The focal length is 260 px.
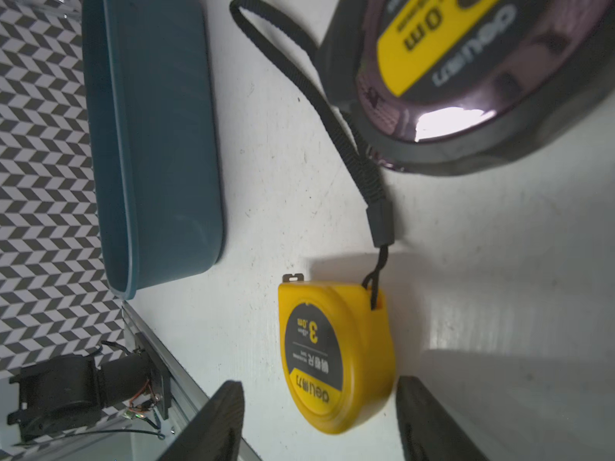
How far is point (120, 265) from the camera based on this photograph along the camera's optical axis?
242 millimetres

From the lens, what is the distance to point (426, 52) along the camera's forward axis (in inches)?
2.21

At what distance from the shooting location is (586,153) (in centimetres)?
6.3

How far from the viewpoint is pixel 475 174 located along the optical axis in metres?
0.079

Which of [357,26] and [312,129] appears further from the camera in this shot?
[312,129]

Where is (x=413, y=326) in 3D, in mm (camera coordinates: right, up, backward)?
(39, -33, -96)

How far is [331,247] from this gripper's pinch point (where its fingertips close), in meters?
0.056

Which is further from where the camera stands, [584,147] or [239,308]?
[239,308]

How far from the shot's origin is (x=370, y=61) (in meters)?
0.065

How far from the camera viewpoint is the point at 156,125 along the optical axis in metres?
0.157

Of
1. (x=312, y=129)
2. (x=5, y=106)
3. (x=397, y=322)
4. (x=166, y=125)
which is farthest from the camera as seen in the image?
(x=5, y=106)

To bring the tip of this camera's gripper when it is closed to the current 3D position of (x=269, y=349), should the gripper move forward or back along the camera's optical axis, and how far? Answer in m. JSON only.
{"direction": "forward", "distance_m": 0.069}

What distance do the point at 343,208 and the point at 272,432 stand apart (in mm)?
147

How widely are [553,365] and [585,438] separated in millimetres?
17

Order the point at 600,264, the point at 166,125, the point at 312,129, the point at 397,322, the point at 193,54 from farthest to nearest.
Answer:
the point at 193,54 > the point at 166,125 > the point at 312,129 > the point at 397,322 > the point at 600,264

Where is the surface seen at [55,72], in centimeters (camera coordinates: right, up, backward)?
(-52.1, 30.5, -52.9)

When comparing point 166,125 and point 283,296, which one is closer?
point 283,296

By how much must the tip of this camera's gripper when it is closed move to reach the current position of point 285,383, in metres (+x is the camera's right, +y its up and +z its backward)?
(-0.012, -0.033, -0.059)

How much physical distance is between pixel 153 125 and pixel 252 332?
0.454ft

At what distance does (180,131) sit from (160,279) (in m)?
0.092

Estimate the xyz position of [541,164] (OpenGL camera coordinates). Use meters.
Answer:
(0.060, 0.016, -0.069)

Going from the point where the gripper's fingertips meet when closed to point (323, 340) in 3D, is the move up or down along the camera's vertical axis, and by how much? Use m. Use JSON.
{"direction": "up", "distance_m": 0.018}

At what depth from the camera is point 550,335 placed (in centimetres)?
7.0

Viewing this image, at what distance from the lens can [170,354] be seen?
1.087 feet

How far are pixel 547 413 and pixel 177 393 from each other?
0.366 m

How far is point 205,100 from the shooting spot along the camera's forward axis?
0.186 m

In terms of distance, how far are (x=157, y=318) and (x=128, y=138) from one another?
0.292 metres
